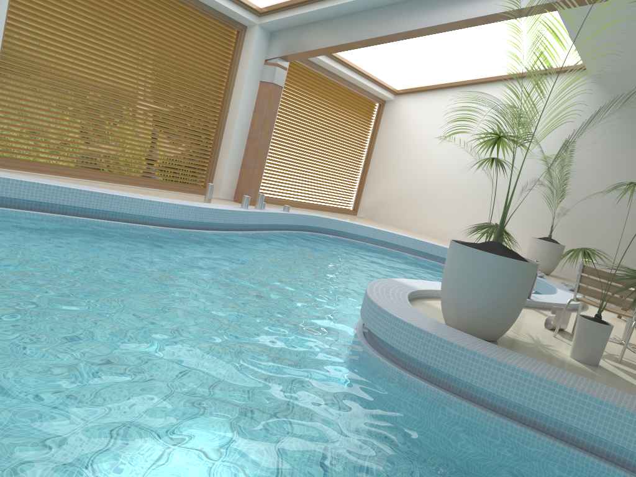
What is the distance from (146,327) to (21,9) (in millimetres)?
5396

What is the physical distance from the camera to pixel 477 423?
3.14m

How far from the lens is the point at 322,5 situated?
864 cm

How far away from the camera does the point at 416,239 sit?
10.7 meters

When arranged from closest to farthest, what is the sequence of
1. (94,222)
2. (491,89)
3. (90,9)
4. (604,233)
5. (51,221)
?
(51,221)
(94,222)
(90,9)
(604,233)
(491,89)

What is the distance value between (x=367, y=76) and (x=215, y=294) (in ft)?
30.0

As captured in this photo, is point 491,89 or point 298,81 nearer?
point 298,81

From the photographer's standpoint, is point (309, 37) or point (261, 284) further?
point (309, 37)

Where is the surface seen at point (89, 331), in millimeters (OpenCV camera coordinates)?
(-1280, 521, 3088)

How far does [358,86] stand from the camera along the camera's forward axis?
41.9 feet

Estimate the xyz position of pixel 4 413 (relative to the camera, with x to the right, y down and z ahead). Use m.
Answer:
(-1.19, 0.67, 2.10)

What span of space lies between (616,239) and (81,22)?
33.7 ft

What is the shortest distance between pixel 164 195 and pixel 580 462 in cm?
667

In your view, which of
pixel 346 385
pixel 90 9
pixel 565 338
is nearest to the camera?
pixel 346 385

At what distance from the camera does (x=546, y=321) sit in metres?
5.17

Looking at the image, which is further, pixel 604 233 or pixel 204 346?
pixel 604 233

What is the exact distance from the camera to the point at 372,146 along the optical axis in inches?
552

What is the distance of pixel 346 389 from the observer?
3.16 meters

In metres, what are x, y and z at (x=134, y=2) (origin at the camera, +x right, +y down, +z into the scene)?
(-2.65, -3.42, 7.96)

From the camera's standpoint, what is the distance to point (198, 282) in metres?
4.72

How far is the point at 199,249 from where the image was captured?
6.18 metres

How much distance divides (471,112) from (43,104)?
9.07m

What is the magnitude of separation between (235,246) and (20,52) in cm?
360
